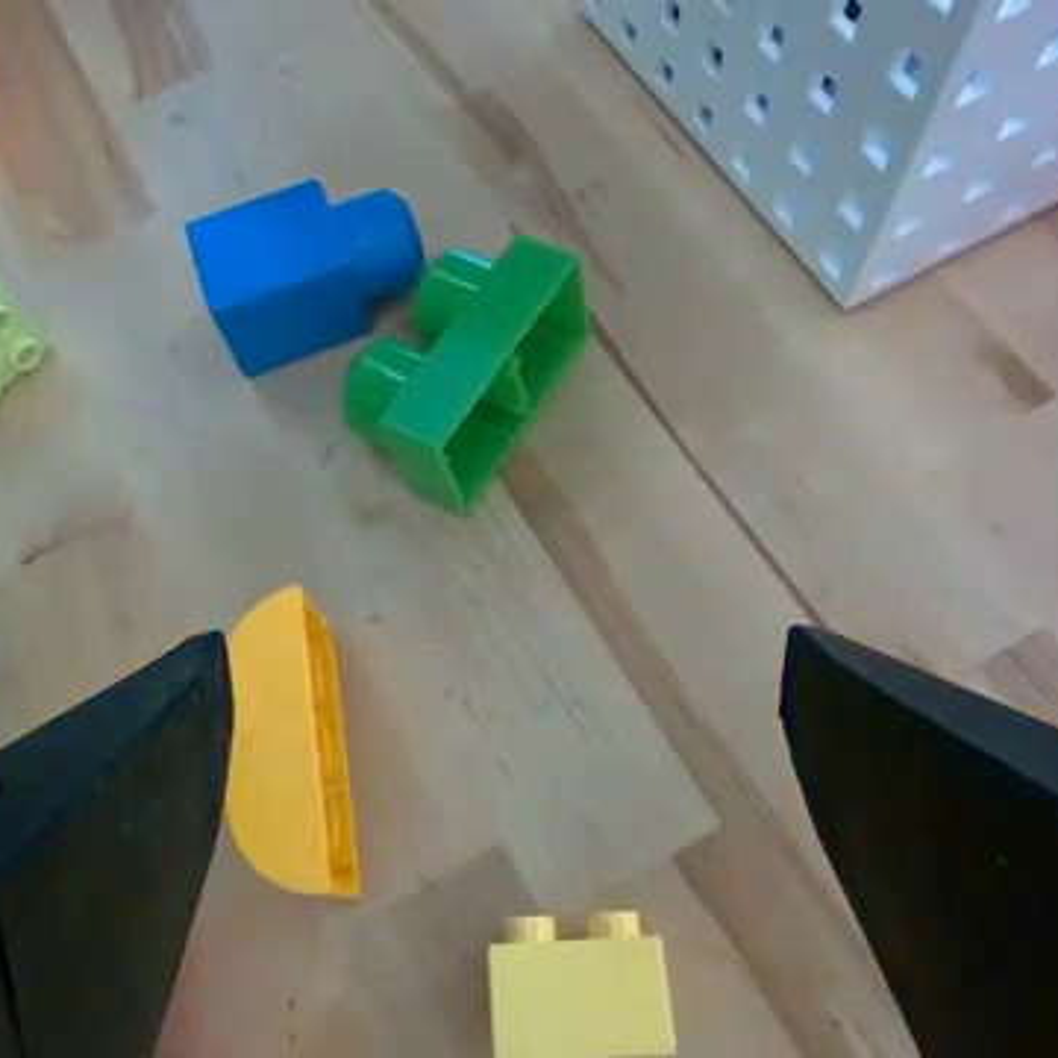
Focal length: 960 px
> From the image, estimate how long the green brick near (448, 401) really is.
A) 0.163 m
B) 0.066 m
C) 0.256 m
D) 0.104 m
B
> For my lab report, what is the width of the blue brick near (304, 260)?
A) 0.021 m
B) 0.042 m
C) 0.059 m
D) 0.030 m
C
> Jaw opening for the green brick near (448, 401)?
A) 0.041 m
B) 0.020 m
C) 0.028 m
A
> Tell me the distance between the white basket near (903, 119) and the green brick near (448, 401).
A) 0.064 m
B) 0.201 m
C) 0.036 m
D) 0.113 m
D
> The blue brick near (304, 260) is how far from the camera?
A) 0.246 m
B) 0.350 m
A
